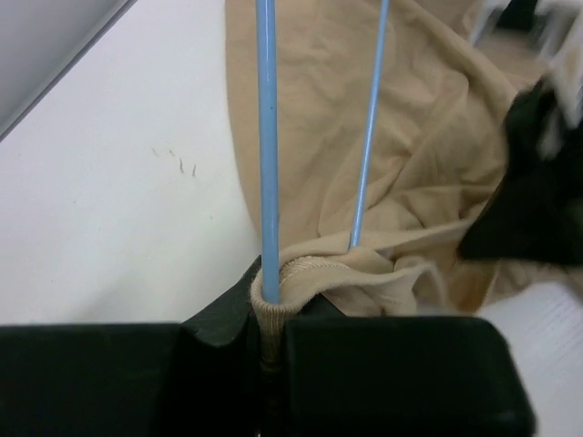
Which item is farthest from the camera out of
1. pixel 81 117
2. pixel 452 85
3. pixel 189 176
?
pixel 81 117

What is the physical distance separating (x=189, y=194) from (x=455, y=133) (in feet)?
0.897

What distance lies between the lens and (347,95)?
0.358 m

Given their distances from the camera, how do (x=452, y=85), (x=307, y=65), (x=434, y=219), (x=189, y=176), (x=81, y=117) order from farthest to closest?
(x=81, y=117) → (x=189, y=176) → (x=307, y=65) → (x=452, y=85) → (x=434, y=219)

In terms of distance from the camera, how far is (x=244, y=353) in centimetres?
6.6

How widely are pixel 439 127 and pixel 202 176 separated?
0.805ft

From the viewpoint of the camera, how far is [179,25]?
1.412 feet

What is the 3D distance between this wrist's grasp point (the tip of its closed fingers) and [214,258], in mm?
241

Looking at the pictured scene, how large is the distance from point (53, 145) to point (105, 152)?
7.9 centimetres

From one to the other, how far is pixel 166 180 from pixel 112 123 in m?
0.109

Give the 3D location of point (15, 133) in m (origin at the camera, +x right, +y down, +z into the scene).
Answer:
(-0.364, -0.112, 0.460)

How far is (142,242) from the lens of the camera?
396 millimetres

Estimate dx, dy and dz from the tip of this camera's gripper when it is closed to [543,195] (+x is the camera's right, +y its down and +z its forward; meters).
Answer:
(0.139, -0.031, 0.038)

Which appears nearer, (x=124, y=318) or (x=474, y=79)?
(x=474, y=79)

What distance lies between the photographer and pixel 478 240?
248 mm

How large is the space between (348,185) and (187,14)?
0.300 meters

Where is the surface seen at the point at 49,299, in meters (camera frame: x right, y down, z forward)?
(-0.285, 0.093, 0.411)

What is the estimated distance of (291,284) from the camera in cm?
10.7

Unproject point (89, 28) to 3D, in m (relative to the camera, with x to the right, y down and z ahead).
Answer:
(-0.273, -0.253, 0.469)

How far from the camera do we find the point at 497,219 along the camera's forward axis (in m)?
0.222

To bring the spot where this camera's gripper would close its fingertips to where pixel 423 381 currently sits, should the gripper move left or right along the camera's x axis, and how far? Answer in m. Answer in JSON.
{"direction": "right", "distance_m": 0.018}

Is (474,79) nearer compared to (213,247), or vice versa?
(474,79)

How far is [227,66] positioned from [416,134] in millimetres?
218

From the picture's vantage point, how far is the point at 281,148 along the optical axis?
0.373 meters

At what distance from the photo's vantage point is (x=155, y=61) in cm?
43.0

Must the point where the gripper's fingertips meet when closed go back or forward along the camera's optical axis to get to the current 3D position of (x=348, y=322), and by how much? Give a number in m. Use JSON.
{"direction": "back", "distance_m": 0.114}
